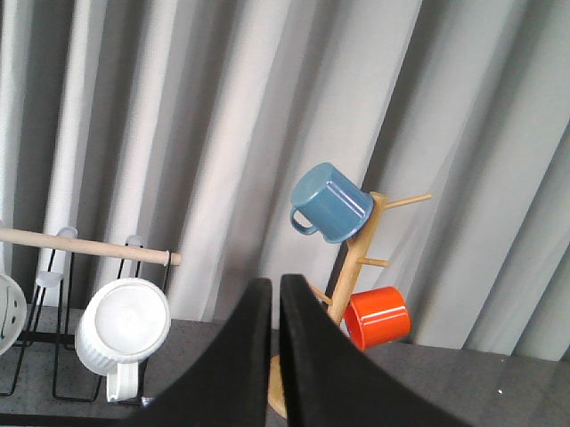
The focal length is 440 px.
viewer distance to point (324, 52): 0.573 m.
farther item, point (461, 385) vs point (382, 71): Point (461, 385).
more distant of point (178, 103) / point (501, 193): Point (501, 193).
